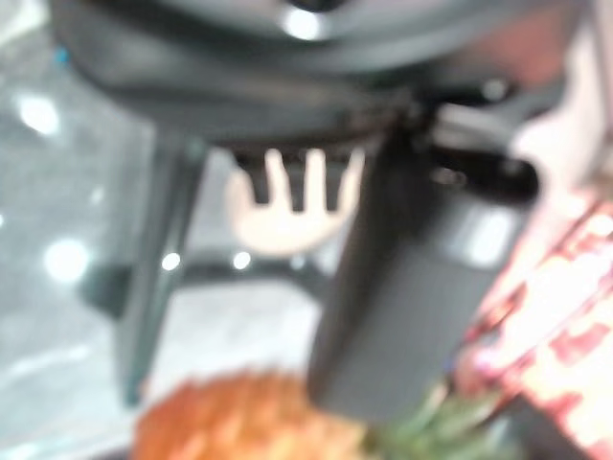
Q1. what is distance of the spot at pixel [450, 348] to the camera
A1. 7.6 cm, roughly.

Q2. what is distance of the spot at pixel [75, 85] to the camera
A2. 20.1 cm, roughly.

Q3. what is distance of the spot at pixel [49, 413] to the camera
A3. 37.8 cm, roughly.

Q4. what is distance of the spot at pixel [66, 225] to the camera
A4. 25.3 cm, roughly.

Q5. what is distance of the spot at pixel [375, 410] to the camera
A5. 10.1 cm, roughly.

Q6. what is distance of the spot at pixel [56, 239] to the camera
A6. 25.5 cm, roughly.

